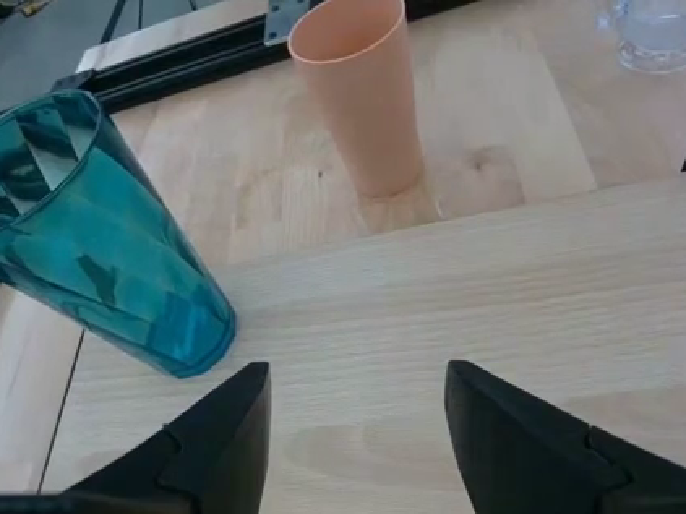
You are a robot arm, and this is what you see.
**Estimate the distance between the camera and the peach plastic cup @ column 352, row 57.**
31.1 centimeters

